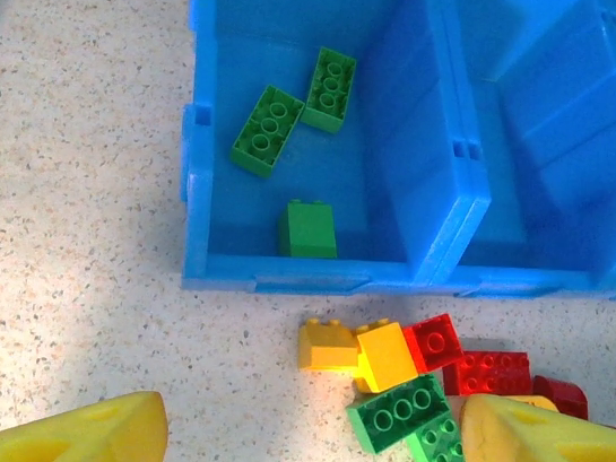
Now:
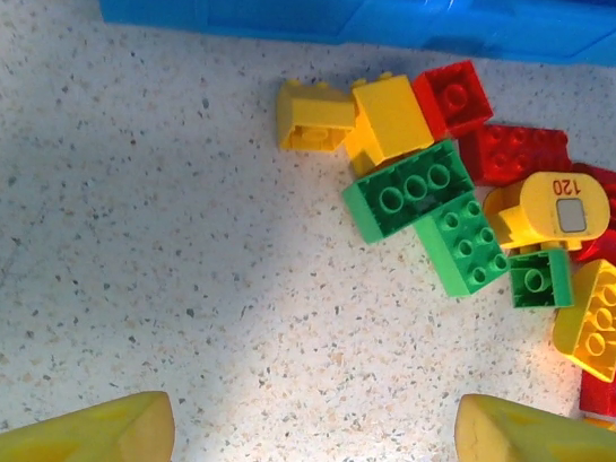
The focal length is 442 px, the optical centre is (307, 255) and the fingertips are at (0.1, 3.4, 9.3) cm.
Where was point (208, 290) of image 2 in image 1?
out of view
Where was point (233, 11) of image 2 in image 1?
[274, 280]
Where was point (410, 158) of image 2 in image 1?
[400, 386]
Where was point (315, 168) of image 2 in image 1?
[326, 385]
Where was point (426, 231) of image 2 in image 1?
[411, 442]
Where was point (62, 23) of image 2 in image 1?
[148, 275]
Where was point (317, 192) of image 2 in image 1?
[326, 405]
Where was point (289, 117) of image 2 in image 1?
[308, 356]
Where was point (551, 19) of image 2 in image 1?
[510, 283]
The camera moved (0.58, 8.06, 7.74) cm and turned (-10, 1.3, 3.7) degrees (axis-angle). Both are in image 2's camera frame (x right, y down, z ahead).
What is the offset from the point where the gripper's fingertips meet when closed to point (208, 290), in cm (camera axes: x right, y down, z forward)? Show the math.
Same point in image 1: out of view, so can't triangulate
Depth by eye: about 21.0 cm
Right of the camera = (x - centre x) * depth / focal length = (208 - 307) * 21.0 / 442 = -4.7 cm
Down from the camera = (y - centre y) * depth / focal length = (290 - 255) * 21.0 / 442 = 1.7 cm
Offset = (right, down, depth) - fingertips = (-4.7, 1.7, 21.0) - (0.1, 3.4, 9.3) = (-4.8, -1.7, 11.7) cm
Is that point where the fingertips would close? no
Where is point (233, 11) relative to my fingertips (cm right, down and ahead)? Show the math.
Same point in image 1: (274, 280)
Lens distortion: small
With the camera's turn undone = (274, 280) rotated by (10, -1.3, -3.7) degrees = (263, 205)
Parallax in y = 205 - 11 = 194 px
Pixels from centre = 205 - 255 = -50 px
Depth = (focal length * move down - pixels from centre * move ahead) / parallax = (442 * 8.06 - (-50) * 7.74) / 194 = (3562.52 - (-387)) / 194 = 3949.52 / 194 = 20.4 cm
Right of the camera: about -3.5 cm
Down from the camera: about -11.4 cm
Offset = (right, down, depth) - fingertips = (-3.5, -11.4, 20.4) - (0.1, 3.4, 9.3) = (-3.6, -14.8, 11.1) cm
Is that point where the fingertips would close? no
